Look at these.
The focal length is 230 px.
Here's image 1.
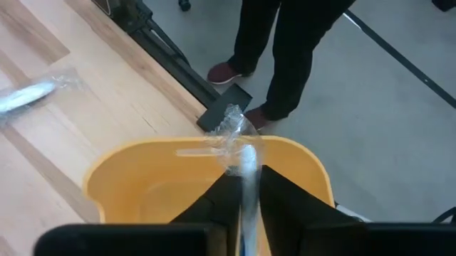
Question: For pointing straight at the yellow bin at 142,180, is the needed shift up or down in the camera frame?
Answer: Down

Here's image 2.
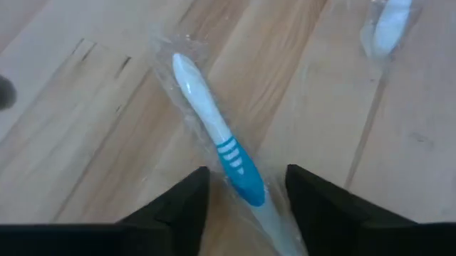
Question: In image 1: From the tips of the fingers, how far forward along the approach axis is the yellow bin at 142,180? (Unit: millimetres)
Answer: 64 mm

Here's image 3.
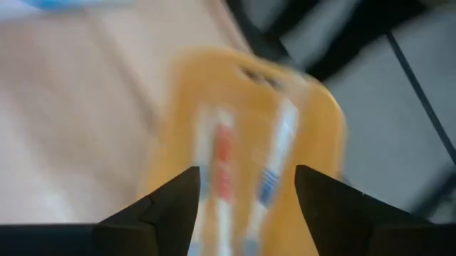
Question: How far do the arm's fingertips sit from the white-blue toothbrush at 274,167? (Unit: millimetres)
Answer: 109 mm

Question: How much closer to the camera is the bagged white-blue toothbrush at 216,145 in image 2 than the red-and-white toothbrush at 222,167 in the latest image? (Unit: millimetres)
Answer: 119 mm

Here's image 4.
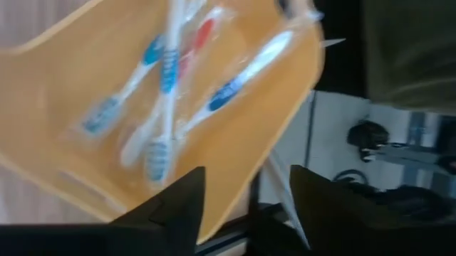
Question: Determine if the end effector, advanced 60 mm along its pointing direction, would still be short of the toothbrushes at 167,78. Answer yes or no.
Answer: Yes

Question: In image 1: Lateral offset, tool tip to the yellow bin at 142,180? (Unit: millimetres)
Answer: Left 80 mm

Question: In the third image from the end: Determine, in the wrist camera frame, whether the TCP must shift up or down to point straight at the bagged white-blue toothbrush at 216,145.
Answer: Up

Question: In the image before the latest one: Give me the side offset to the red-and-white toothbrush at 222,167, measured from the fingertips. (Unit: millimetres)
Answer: Left 17 mm

